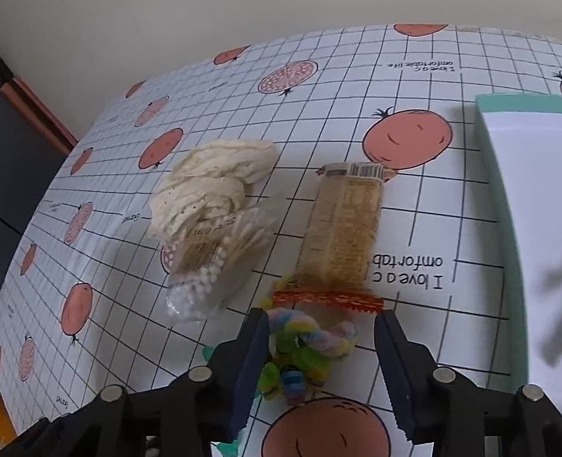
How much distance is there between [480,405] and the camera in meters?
0.055

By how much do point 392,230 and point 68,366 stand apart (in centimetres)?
33.6

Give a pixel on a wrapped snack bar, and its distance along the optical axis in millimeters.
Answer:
[342, 233], 157 millimeters

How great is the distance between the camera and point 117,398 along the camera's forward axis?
0.068 meters

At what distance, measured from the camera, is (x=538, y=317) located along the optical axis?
113 millimetres

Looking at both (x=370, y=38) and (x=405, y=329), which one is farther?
(x=370, y=38)

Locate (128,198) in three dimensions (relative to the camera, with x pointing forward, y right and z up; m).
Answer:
(0.335, -0.183, 0.036)

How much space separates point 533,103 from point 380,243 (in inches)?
6.21

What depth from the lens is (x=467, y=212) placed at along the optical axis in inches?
6.43

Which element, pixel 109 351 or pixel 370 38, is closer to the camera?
pixel 109 351

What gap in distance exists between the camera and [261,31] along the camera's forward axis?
440 millimetres

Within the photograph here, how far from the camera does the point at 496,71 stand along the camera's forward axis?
0.212 m

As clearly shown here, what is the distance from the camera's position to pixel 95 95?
84.7cm

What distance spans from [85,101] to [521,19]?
1.268m

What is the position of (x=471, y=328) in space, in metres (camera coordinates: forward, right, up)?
(0.131, 0.097, -0.052)

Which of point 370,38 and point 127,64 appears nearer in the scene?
point 370,38

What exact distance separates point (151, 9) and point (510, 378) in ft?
2.467

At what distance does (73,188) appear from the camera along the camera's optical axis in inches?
18.02

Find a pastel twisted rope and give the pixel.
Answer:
[331, 343]

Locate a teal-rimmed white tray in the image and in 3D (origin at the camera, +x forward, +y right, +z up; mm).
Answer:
[492,162], at (146, 123, 40)
